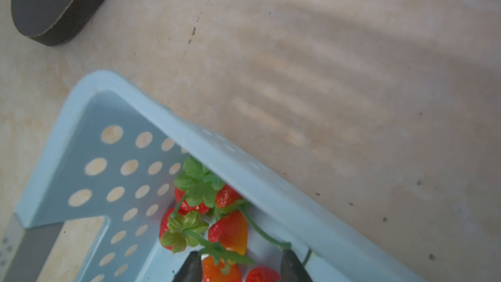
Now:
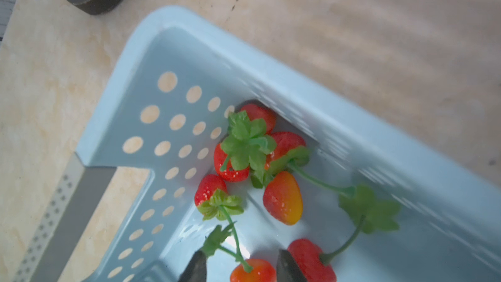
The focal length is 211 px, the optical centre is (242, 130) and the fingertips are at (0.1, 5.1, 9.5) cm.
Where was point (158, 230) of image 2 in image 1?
[122, 271]
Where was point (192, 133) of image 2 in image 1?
[148, 173]
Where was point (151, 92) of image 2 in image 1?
[94, 147]
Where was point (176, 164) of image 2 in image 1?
[134, 205]
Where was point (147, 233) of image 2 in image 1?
[109, 276]
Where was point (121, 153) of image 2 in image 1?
[66, 208]
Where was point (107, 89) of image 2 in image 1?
[45, 150]
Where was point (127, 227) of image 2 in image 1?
[85, 275]
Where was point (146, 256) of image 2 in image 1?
out of view
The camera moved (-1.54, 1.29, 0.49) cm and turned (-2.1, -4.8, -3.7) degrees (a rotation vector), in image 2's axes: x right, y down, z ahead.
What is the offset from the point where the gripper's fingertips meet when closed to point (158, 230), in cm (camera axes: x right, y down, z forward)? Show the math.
Same point in image 1: (122, 271)
Lens distortion: small
With the camera's turn undone = (122, 271) rotated by (2.1, 4.8, 3.7) degrees = (139, 247)
Disparity in x = 139 − 158 = -19 px
Pixels from centre = 139 − 242 = -103 px
Depth = (focal length × move right − pixels from centre × move ahead) / disparity = (211 × (-1.54) − (-103) × 0.49) / (-19) = (-324.94 − (-50.47)) / (-19) = -274.47 / (-19) = 14.4 cm
Right of the camera ≈ -5.7 cm
Down from the camera ≈ 6.3 cm
Offset = (right, down, depth) − fingertips = (-5.7, 6.3, 14.4) − (0.1, 5.1, 9.5) = (-5.8, 1.2, 4.9) cm
Between the fingers? no
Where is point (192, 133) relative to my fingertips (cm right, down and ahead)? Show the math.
Same point in image 1: (148, 173)
Lens distortion: small
With the camera's turn undone = (148, 173) rotated by (2.1, 4.8, 3.7) degrees = (167, 158)
Disparity in x = 167 − 192 = -25 px
Pixels from centre = 167 − 242 = -75 px
Depth = (focal length × move right − pixels from centre × move ahead) / disparity = (211 × (-1.54) − (-75) × 0.49) / (-25) = (-324.94 − (-36.75)) / (-25) = -288.19 / (-25) = 11.5 cm
Right of the camera = (x − centre x) × depth / focal length = (192 − 242) × 11.5 / 211 = -2.7 cm
Down from the camera = (y − centre y) × depth / focal length = (133 − 130) × 11.5 / 211 = 0.2 cm
Offset = (right, down, depth) − fingertips = (-2.7, 0.2, 11.5) − (0.1, 5.1, 9.5) = (-2.8, -4.9, 2.0) cm
Between the fingers? no
